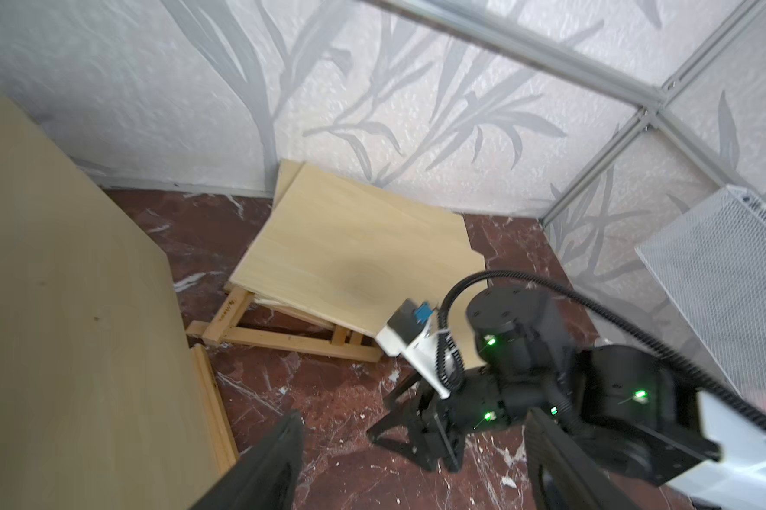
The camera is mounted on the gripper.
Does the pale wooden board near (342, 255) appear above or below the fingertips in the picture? above
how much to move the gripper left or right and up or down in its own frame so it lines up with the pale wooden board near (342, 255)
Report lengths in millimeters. 124 mm to the left, then 135 mm down
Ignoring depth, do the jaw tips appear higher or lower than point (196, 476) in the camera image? higher
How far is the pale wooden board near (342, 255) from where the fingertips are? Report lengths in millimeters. 429 mm
